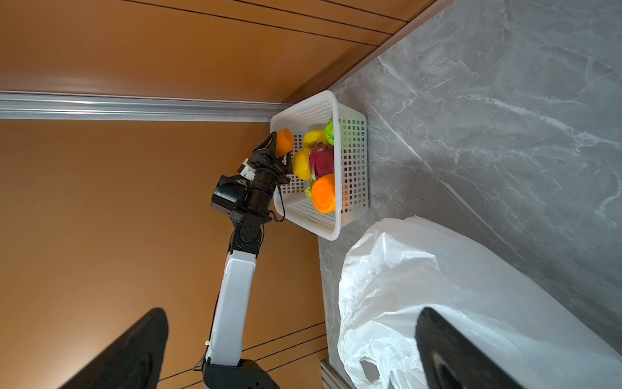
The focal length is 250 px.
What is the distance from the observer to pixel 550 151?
0.941 ft

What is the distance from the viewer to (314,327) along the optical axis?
81.0 centimetres

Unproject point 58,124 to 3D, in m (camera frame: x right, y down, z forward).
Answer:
(-0.575, -0.148, 0.517)

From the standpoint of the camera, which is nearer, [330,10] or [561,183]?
[561,183]

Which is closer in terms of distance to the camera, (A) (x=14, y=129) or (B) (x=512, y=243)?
(B) (x=512, y=243)

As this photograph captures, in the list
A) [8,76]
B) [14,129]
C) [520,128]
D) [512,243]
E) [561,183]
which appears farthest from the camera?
[14,129]

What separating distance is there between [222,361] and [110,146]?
517mm

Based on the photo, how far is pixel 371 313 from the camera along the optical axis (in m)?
0.314

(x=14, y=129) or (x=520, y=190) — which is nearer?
(x=520, y=190)

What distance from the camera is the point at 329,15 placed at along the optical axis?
0.392 meters

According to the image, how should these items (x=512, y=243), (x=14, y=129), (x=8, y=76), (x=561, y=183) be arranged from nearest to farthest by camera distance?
1. (x=561, y=183)
2. (x=512, y=243)
3. (x=8, y=76)
4. (x=14, y=129)

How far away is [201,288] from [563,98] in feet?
2.432

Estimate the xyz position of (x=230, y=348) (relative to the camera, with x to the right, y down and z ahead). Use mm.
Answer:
(-142, 248, 445)

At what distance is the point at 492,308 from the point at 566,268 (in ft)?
0.321

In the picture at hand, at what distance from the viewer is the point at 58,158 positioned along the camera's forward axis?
0.518m

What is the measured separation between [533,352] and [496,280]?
58 millimetres

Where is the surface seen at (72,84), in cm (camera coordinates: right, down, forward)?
(-49.8, -21.6, 47.2)

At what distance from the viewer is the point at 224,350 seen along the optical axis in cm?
43.9

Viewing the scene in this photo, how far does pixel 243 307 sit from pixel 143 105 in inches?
19.92

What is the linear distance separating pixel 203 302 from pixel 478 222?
0.633 metres

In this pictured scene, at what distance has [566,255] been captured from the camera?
288 millimetres

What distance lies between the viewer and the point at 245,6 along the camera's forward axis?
34.4 centimetres

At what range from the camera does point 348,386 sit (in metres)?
0.707
